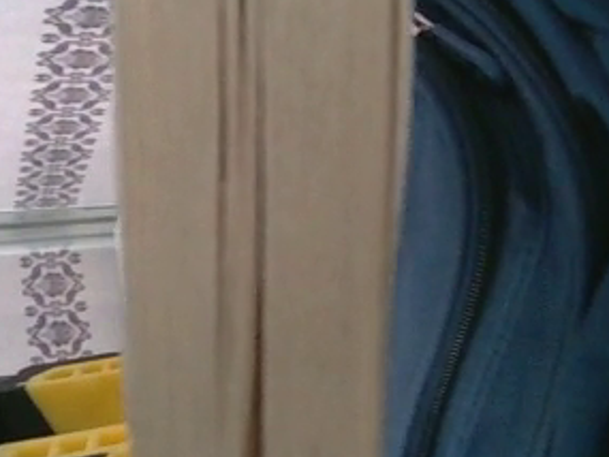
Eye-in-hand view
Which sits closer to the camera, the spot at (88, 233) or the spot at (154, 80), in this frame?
spot at (154, 80)
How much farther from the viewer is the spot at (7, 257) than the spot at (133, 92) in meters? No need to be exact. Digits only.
0.89
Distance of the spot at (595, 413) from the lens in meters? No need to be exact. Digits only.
0.20
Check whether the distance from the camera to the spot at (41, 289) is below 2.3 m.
yep
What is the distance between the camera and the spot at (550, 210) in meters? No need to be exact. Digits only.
0.22
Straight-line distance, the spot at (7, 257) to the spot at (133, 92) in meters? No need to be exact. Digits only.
0.95
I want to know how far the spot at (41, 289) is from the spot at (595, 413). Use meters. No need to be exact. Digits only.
0.83
